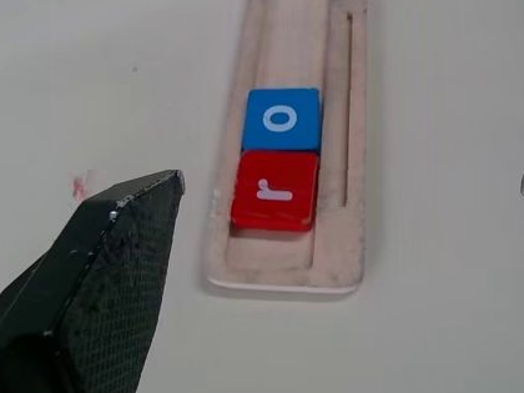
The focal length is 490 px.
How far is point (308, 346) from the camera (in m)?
0.16
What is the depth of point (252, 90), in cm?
21.1
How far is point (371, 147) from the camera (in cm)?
20.2
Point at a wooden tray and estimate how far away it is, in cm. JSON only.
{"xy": [302, 40], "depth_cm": 23.1}
